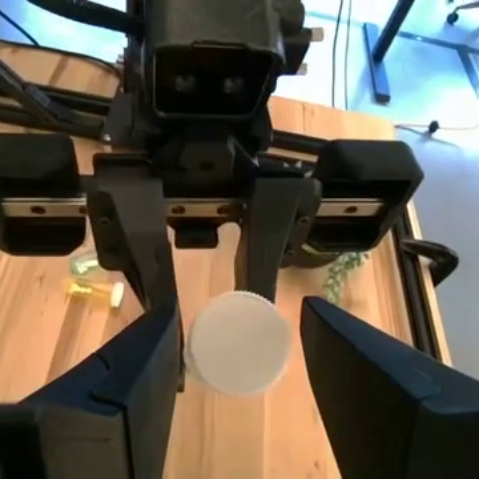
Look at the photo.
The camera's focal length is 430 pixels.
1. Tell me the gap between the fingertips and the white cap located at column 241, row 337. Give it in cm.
Around 0.6 centimeters
